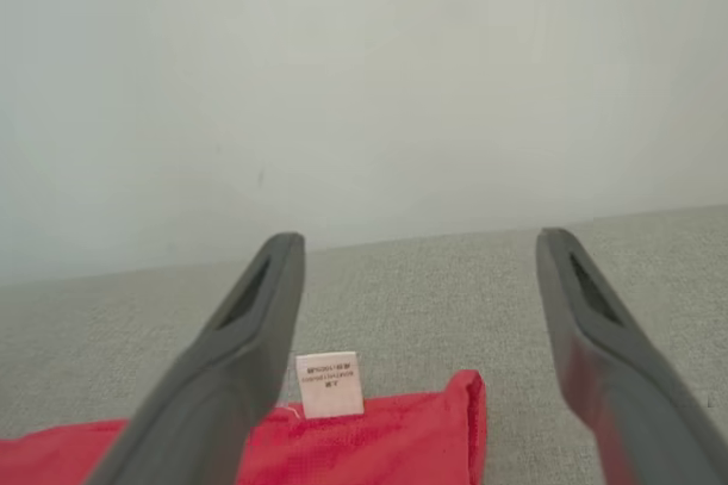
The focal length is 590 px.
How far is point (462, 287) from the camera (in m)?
0.355
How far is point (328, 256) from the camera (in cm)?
42.5
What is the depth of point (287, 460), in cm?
24.5
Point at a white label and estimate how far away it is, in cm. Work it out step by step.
Position in the image: (327, 371)
Opposite edges: (300, 388), (359, 382)
Apparent span = sqrt((359 - 300)^2 + (388 - 382)^2) = 59 px
Real span: about 2.6 cm
Depth = focal length * real span / apparent span = 590 * 2.6 / 59 = 26.0 cm
